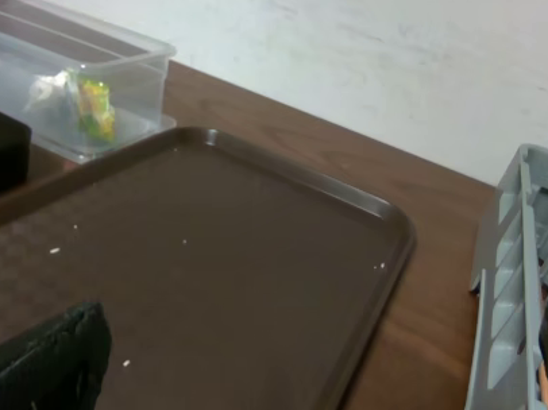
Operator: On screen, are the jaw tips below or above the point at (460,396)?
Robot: above
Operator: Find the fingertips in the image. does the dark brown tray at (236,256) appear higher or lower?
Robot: higher
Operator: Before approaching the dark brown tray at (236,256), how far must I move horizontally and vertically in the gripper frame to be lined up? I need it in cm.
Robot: 6.7 left / 14.1 down
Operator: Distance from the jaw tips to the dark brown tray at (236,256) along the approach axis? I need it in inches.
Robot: 9.1
